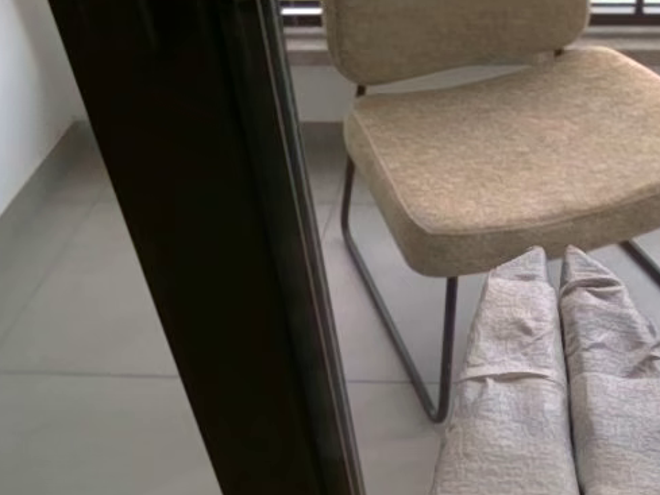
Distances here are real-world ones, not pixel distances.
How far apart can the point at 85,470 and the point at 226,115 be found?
116.7 centimetres

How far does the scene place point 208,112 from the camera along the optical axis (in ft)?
1.559

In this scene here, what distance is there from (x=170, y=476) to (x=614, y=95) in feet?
3.256

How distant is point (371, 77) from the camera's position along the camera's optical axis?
5.303ft

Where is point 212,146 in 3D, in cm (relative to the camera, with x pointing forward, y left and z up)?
(48.7, 5.9, 5.1)

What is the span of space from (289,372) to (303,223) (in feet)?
0.327

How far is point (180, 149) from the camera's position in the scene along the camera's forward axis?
492 millimetres

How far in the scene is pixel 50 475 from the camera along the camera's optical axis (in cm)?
150.7

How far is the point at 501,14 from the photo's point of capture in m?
1.630

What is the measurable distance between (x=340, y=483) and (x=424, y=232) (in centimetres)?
61.0

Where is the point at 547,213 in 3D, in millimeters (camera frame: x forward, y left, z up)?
(1260, -318, 47)

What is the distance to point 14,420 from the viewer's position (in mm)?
1605

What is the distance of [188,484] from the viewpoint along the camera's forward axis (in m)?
1.446

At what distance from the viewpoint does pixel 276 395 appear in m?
0.599

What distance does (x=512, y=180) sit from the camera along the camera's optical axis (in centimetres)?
133.9

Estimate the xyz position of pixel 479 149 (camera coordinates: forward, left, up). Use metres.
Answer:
(1.429, -0.246, 0.156)
